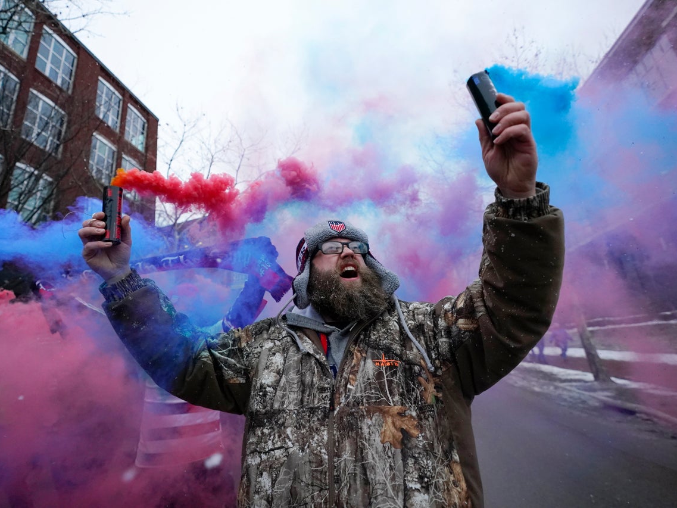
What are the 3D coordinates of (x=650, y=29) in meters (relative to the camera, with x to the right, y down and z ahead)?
(9.32, -6.71, 11.32)

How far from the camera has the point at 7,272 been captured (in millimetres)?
5576

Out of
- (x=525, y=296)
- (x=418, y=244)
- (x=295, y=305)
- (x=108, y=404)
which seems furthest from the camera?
(x=418, y=244)

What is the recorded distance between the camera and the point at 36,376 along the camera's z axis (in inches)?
177

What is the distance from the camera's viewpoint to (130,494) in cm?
374

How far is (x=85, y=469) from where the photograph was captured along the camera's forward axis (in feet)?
13.0

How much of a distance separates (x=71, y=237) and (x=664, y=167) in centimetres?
1184

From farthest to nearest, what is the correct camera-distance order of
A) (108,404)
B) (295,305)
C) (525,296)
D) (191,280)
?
1. (191,280)
2. (108,404)
3. (295,305)
4. (525,296)

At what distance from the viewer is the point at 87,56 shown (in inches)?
498

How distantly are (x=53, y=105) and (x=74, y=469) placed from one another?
982cm

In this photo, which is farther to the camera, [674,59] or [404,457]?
[674,59]

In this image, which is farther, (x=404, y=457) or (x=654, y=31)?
(x=654, y=31)

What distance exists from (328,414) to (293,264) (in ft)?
20.5

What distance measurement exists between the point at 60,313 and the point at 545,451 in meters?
7.42

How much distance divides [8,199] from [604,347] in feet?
60.0

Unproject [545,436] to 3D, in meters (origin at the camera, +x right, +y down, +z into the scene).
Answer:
(3.66, 3.23, 6.67)

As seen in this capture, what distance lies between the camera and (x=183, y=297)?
571 centimetres

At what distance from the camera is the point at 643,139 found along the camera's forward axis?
8.08 m

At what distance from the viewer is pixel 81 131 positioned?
1000 centimetres

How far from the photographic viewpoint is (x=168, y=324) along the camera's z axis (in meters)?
1.80

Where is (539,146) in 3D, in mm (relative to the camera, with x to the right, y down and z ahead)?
(3651, -1962, 6849)

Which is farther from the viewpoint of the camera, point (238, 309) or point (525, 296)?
point (238, 309)

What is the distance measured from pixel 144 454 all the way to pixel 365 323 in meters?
3.44
